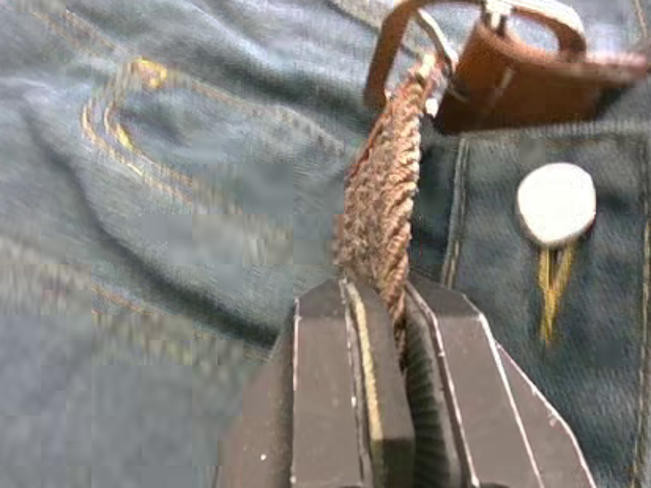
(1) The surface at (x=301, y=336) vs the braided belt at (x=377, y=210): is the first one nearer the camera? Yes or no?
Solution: yes
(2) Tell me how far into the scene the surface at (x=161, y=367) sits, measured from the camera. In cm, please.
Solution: 14.5 centimetres
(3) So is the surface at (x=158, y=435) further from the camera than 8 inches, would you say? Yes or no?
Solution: no
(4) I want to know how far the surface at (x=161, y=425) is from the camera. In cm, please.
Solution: 13.6 centimetres
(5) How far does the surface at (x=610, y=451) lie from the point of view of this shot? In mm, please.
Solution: 103 millimetres
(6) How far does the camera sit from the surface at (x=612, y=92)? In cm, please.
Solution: 13.6 centimetres
